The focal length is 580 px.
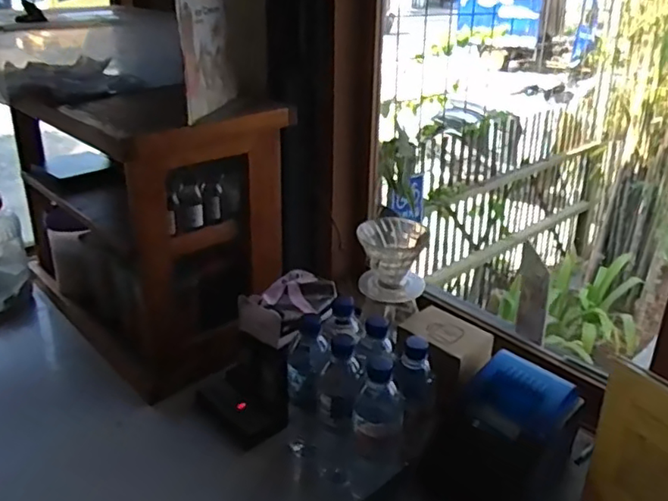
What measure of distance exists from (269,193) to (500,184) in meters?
1.976

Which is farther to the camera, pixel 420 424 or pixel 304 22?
pixel 304 22

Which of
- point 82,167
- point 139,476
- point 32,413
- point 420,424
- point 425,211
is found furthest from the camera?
point 425,211

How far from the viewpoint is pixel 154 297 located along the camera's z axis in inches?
39.01

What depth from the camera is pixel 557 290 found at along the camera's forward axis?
8.323ft

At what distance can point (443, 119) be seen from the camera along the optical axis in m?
2.428

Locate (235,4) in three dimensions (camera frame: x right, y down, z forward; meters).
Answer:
(-0.233, -0.589, 1.348)

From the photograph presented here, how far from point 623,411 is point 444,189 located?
6.475 feet

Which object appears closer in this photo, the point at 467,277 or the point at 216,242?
the point at 216,242

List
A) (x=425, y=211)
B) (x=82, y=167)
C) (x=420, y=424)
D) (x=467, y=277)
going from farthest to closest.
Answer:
(x=467, y=277)
(x=425, y=211)
(x=82, y=167)
(x=420, y=424)

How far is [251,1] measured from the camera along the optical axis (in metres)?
1.370

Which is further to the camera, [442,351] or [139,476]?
[139,476]

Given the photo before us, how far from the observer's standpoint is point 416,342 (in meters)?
0.773

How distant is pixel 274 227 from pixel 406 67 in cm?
165.0

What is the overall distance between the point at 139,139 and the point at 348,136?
418mm

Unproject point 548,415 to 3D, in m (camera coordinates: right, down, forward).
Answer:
(0.259, 0.196, 0.698)

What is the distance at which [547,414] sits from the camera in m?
0.698

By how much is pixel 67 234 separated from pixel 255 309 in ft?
1.555

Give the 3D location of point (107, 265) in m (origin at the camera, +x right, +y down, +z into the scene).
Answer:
(-0.415, 0.023, 1.106)

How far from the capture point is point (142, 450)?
919mm

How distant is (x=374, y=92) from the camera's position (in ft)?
3.472

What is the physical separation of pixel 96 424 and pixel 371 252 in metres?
0.509

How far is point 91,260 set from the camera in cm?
114.3
